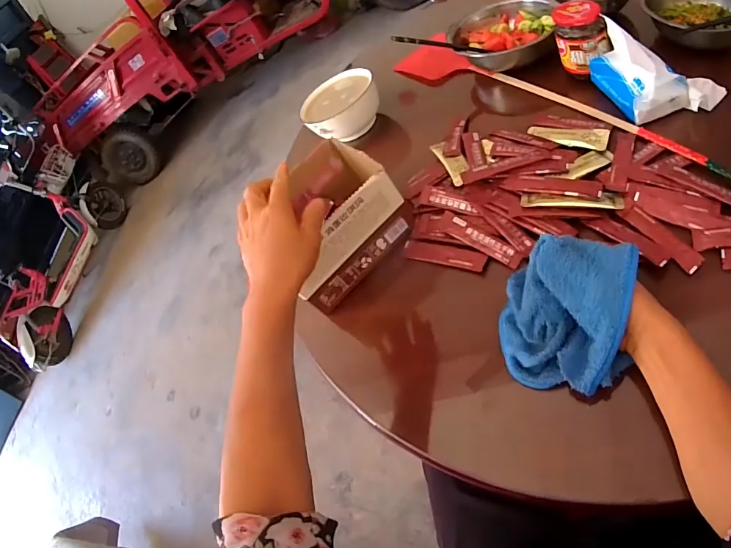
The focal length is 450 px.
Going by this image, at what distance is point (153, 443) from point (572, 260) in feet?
6.02

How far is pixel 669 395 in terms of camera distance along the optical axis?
0.943 ft

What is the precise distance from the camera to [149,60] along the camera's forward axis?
2391 millimetres

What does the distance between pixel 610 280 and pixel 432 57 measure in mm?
628

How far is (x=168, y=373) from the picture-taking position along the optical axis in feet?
5.75

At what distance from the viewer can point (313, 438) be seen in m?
1.23

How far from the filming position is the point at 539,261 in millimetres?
365

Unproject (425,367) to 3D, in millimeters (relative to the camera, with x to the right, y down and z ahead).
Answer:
(82, 132, 619)

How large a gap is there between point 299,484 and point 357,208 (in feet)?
1.00

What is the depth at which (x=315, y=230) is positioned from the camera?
0.41m

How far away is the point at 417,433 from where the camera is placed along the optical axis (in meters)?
0.57

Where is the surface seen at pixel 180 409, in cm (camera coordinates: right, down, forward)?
(-74.5, 53.1, 161.3)

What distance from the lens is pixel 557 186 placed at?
462 mm

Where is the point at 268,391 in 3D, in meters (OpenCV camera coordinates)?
(-0.077, 0.091, 0.337)

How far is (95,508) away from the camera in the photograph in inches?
72.40

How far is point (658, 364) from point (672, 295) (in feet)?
0.40

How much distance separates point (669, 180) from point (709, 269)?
11.9cm
